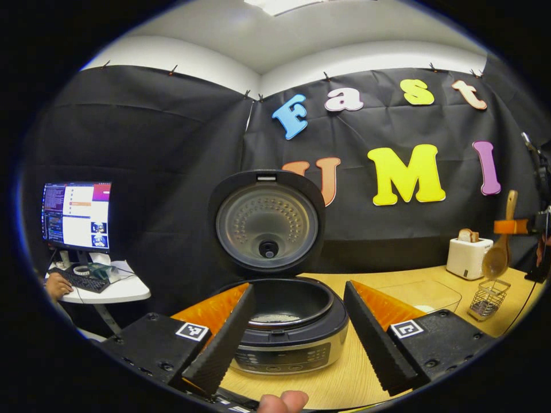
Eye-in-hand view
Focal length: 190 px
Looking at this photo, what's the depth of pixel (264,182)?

It's roughly 11.2 in from the lens.

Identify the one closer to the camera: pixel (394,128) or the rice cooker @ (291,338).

The rice cooker @ (291,338) is nearer.

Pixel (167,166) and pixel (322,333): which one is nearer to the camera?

Should be pixel (322,333).

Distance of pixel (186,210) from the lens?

I'd estimate 31.6 in.

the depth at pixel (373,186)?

Depth: 27.6 in.

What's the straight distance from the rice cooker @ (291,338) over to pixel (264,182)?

Estimated: 9.8 in.

